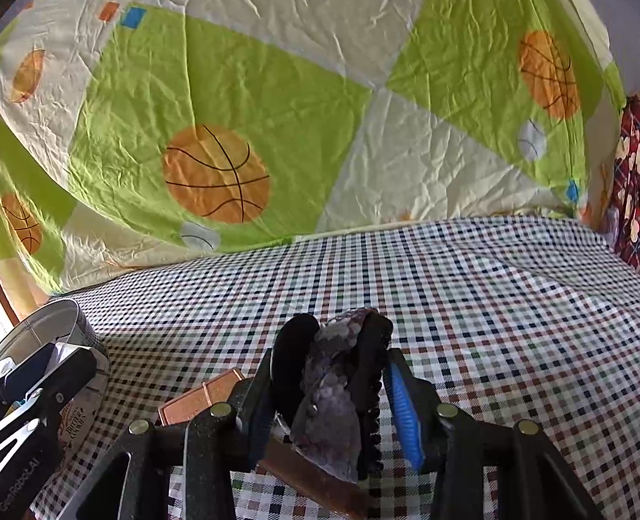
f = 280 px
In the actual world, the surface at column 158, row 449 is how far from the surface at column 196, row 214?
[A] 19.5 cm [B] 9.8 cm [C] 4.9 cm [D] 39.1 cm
[D] 39.1 cm
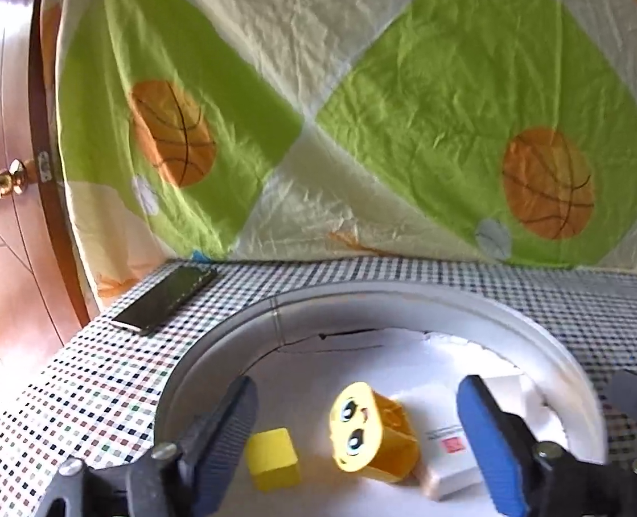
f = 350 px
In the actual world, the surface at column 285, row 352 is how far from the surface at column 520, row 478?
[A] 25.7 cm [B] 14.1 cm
[A] 25.7 cm
